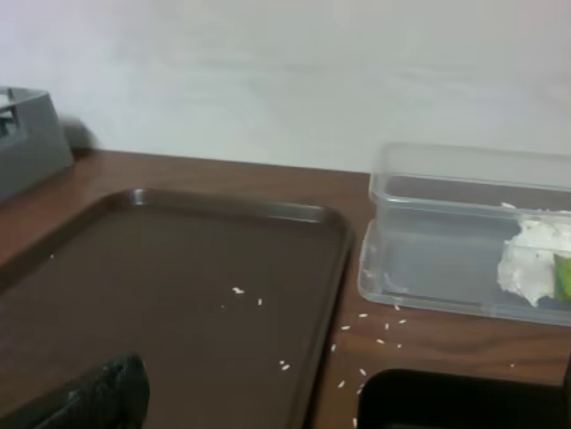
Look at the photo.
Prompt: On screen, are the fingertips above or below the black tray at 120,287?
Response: Below.

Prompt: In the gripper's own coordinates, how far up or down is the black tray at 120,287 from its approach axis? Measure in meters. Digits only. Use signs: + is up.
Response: -0.129

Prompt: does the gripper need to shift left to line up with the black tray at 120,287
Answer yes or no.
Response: Yes.

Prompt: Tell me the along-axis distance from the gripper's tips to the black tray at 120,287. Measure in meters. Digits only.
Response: 0.248

